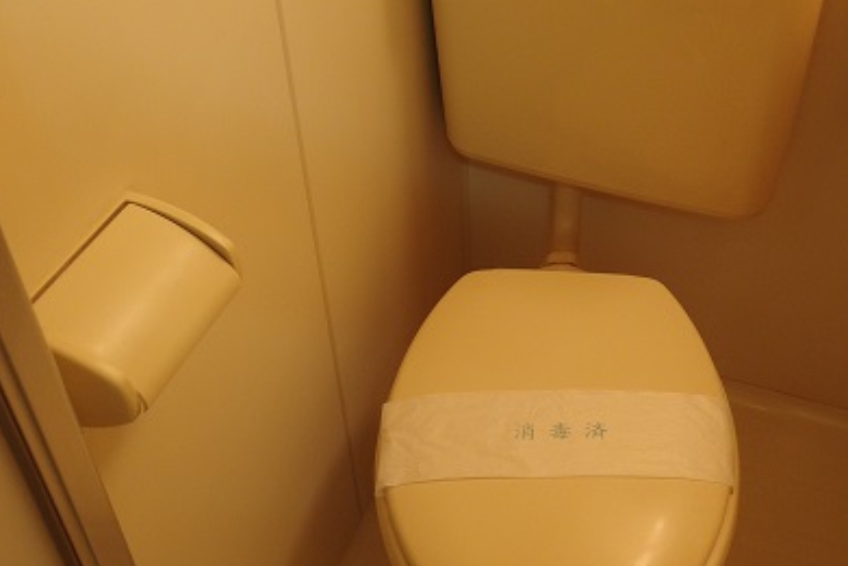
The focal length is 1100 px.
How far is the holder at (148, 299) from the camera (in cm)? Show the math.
Opposite edges: (223, 236), (81, 425)
Actual size ~ 17.6 cm
Apparent size = sqrt((223 - 81)**2 + (425 - 236)**2) = 236 px
Distance = focal length * actual size / apparent size = 1100 * 17.6 / 236 = 82.0 cm
